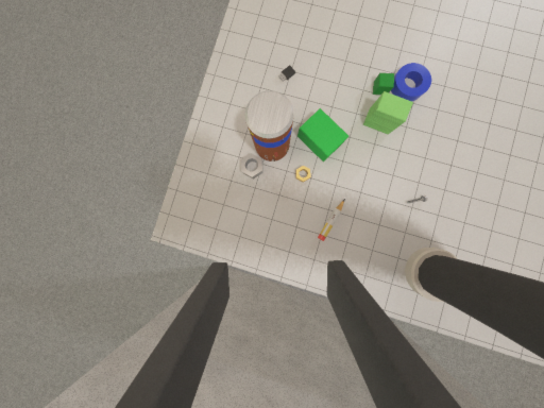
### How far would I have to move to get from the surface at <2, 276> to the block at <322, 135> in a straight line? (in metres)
About 1.873m.

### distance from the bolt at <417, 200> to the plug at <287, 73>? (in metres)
Around 0.340m, point to point.

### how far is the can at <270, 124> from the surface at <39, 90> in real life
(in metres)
I'd say 1.763m.

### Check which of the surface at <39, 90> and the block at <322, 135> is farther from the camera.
My answer is the surface at <39, 90>.

